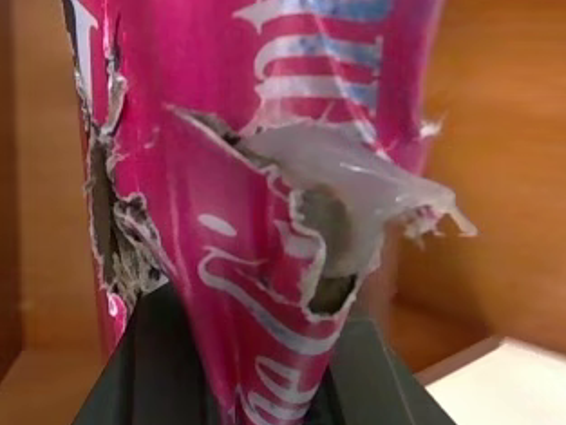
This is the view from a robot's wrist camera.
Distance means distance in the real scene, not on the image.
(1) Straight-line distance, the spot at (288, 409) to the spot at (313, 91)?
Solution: roughly 2.9 centimetres
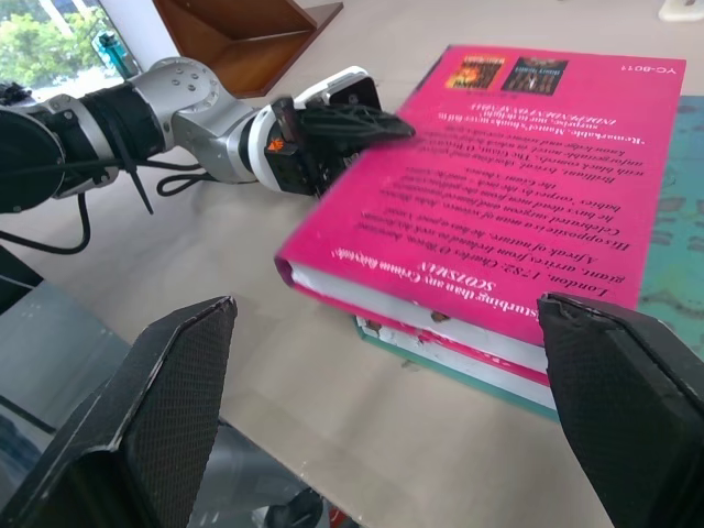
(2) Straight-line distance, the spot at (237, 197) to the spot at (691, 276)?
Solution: roughly 33.2 centimetres
